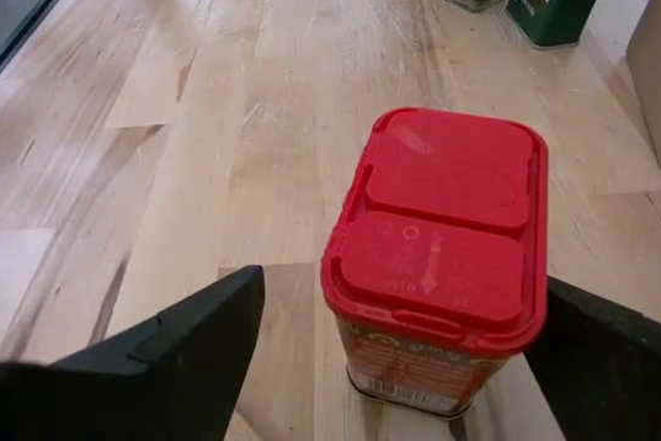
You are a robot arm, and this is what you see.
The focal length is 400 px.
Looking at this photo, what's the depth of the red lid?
Around 0.081 m.

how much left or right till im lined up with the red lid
Around 0.006 m to the right.

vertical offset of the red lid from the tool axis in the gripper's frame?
Shift 0.020 m up to line up.

